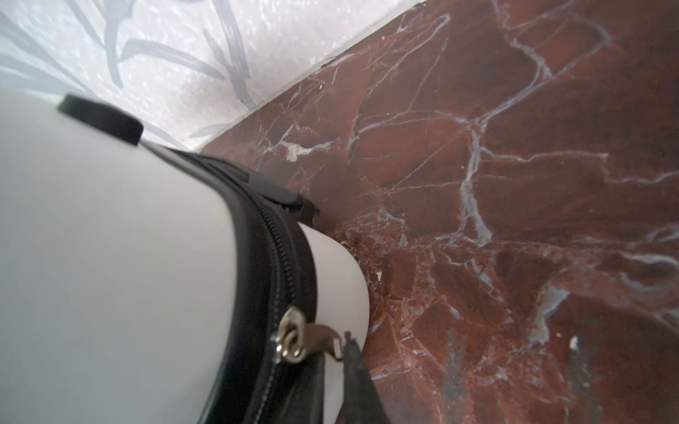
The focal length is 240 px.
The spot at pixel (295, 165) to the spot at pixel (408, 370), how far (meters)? 0.204 meters
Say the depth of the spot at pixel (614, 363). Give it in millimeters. 105 millimeters
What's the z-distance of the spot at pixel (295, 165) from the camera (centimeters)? 26.7 centimeters
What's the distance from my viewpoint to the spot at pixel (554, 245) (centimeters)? 12.7 centimeters
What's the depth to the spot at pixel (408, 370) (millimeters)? 148 millimeters
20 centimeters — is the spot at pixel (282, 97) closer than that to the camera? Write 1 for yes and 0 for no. 0
